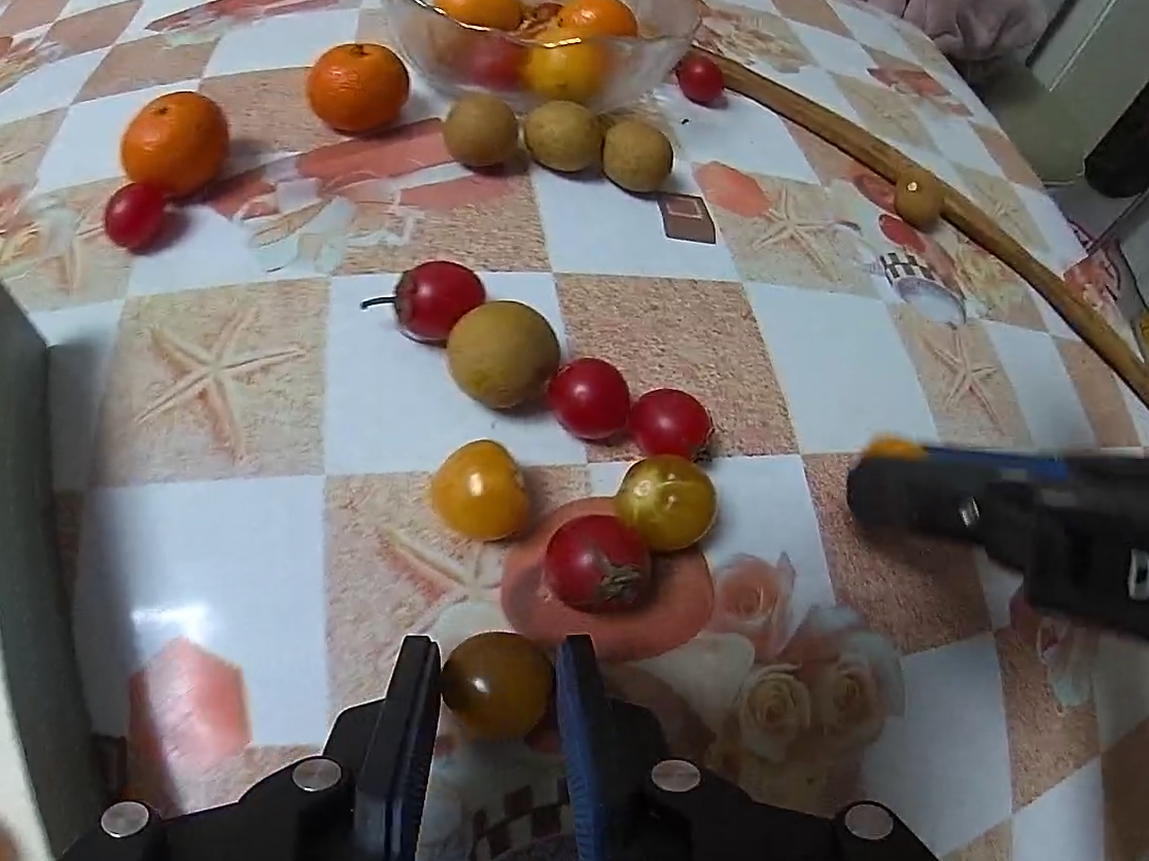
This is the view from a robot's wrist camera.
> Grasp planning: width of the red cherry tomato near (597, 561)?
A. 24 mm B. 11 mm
A
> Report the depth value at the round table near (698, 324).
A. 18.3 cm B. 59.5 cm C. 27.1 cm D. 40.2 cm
A
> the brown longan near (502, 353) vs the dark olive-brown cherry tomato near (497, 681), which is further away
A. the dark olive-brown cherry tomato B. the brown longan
B
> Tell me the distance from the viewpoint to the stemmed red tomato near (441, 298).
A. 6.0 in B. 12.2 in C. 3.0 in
A
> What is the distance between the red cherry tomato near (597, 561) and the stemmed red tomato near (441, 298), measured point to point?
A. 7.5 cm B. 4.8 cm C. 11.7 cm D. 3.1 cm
A
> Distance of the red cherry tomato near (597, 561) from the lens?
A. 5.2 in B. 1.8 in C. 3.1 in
A
